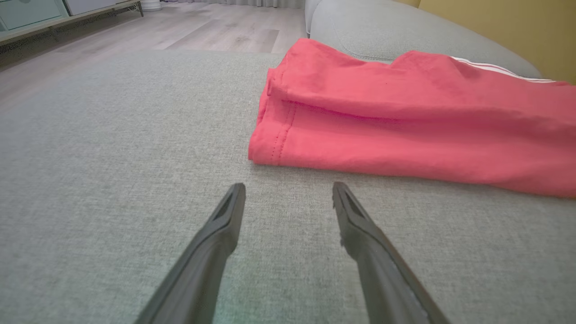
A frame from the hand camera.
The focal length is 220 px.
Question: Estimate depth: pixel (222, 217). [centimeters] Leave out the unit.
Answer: 8.4

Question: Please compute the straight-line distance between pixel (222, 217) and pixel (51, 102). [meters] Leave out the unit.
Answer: 0.267

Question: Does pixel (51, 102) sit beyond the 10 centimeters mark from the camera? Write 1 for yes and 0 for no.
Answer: 1

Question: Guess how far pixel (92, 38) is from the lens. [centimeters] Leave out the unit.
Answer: 161.7

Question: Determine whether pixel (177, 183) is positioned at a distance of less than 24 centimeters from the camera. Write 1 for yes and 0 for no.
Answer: 1

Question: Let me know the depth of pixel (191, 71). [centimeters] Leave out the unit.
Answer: 26.3

